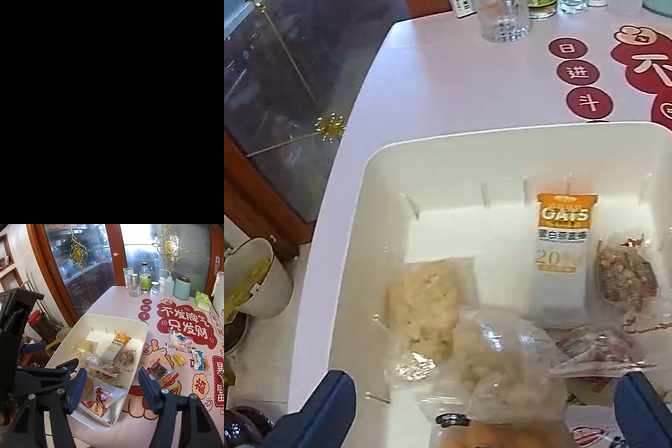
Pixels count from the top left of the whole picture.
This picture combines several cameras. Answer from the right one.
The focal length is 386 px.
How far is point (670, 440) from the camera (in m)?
0.08
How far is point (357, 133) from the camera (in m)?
0.44
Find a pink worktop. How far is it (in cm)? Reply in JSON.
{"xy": [470, 88], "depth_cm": 44.1}
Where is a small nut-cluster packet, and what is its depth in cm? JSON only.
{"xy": [627, 273], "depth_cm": 26.4}
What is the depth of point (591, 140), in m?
0.27
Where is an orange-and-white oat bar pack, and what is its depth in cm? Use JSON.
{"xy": [563, 251], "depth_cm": 29.0}
